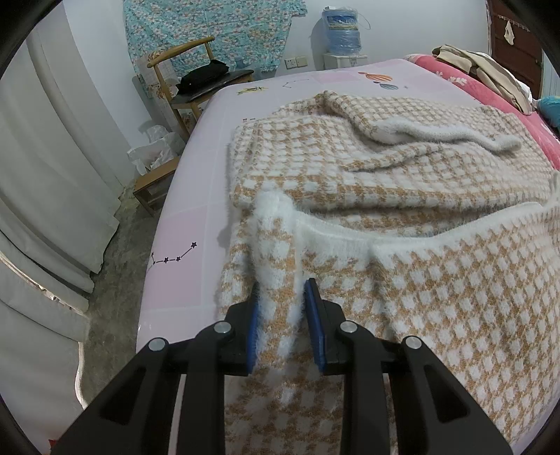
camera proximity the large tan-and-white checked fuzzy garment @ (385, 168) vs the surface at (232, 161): large tan-and-white checked fuzzy garment @ (385, 168)
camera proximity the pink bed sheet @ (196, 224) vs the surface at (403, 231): surface at (403, 231)
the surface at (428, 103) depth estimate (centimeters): 16.7
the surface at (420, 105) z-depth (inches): 6.6
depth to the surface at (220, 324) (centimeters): 7.6
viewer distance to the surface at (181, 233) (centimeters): 17.6
